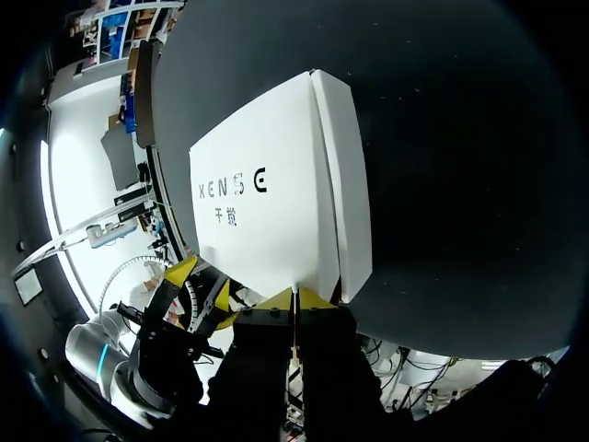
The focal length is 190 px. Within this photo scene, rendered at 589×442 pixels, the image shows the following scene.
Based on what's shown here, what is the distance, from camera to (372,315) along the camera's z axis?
153 mm

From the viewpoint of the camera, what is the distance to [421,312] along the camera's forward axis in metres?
0.117

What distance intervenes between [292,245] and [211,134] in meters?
0.116

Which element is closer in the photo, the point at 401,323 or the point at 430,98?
the point at 430,98

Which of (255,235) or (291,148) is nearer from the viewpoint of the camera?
(291,148)

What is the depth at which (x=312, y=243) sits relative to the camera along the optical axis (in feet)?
0.308

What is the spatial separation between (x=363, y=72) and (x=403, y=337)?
8.41 inches

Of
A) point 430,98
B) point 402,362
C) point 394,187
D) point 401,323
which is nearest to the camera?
point 430,98

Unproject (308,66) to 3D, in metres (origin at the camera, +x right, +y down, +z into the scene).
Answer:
(0.009, -0.117, 0.112)

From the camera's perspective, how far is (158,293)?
0.141m

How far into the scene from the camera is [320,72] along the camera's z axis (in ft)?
0.244

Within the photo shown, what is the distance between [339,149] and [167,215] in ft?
4.377

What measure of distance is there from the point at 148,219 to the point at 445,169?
2.333m

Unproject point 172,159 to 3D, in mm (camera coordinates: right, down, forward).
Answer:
(-324, -161, 412)

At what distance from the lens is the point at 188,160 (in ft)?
1.071

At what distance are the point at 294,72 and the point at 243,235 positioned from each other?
13.4cm

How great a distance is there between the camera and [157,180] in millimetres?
1028

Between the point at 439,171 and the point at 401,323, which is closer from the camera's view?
the point at 439,171

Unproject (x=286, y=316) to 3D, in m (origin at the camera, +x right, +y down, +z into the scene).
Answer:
(-0.004, 0.039, 0.074)

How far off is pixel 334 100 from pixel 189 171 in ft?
1.145

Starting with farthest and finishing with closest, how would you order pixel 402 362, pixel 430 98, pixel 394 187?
pixel 402 362, pixel 394 187, pixel 430 98

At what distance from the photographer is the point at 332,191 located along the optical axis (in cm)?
9.0

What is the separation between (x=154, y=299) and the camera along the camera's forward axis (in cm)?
13.8
